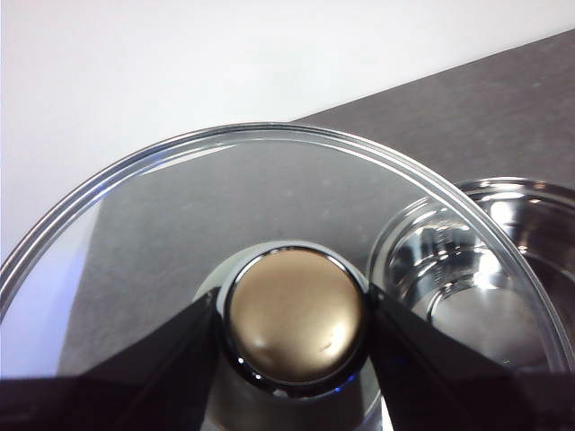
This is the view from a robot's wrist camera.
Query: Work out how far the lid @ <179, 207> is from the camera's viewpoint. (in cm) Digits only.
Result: 71.1
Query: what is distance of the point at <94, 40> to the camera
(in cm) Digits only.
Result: 63.4
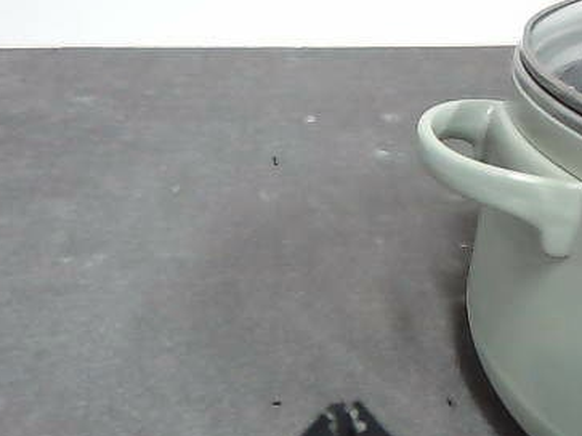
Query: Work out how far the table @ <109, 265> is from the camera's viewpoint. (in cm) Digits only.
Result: 39.6
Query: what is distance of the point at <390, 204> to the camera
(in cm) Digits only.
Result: 45.1
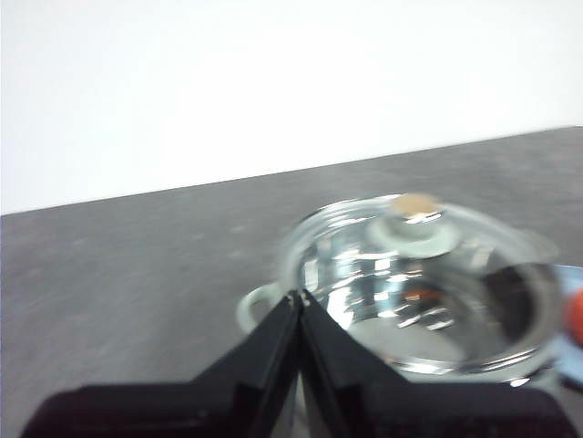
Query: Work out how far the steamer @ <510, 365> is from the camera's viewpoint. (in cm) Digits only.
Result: 26.8
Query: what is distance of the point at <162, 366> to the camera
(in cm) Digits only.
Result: 44.4
